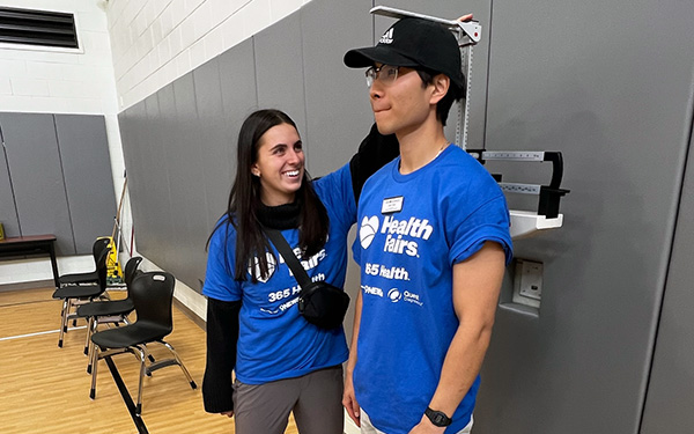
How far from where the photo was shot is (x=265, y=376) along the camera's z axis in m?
1.23

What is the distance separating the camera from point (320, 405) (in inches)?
51.4

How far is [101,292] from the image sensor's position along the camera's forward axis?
3801 mm

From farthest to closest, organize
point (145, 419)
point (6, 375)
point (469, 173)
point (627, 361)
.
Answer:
point (6, 375)
point (145, 419)
point (627, 361)
point (469, 173)

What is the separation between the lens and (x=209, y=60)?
290 cm

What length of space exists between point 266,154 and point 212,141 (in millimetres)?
2056

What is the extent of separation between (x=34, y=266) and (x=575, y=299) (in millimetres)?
6856

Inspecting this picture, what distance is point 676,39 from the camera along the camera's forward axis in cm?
83

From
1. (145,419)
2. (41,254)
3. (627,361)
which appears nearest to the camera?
(627,361)

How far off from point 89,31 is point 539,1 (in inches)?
258

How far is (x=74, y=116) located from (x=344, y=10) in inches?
213

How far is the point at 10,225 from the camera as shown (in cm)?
530

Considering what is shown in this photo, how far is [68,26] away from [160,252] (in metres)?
3.65

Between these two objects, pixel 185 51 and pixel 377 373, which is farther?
pixel 185 51

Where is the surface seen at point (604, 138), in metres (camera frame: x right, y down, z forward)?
(0.64, -0.20, 0.96)

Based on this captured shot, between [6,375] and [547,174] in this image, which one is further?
[6,375]

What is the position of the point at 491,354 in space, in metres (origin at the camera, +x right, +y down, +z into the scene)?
(0.48, 0.46, 1.29)

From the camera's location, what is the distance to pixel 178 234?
3.92 metres

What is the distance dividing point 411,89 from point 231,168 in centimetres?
215

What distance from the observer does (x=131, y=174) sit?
5.35 m

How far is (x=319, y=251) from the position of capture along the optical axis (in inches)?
48.3

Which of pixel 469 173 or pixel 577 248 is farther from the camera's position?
pixel 577 248

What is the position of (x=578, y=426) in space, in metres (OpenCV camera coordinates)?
(0.65, 0.59, 1.08)
